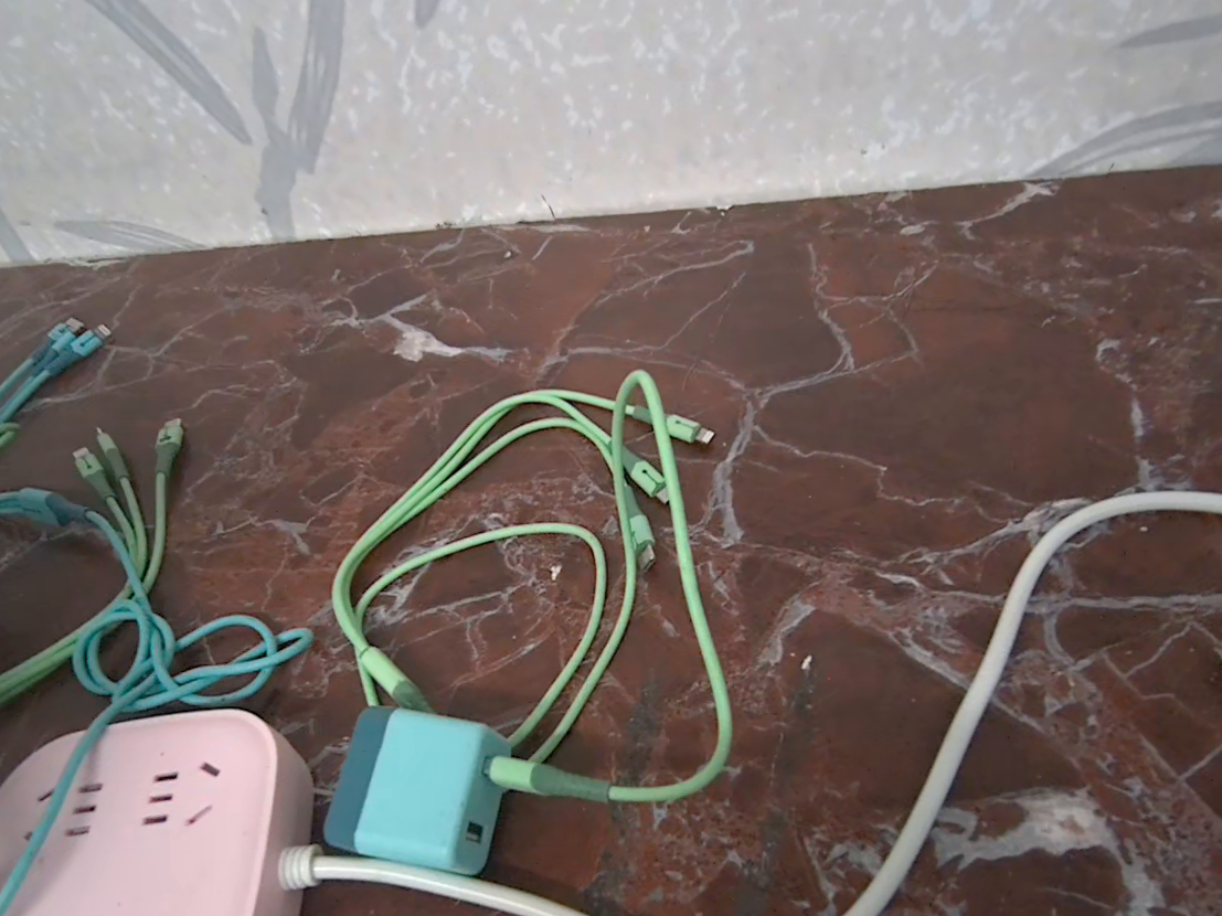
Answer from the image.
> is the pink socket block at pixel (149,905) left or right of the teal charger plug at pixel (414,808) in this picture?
Left
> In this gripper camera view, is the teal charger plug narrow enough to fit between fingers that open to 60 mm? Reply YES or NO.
YES
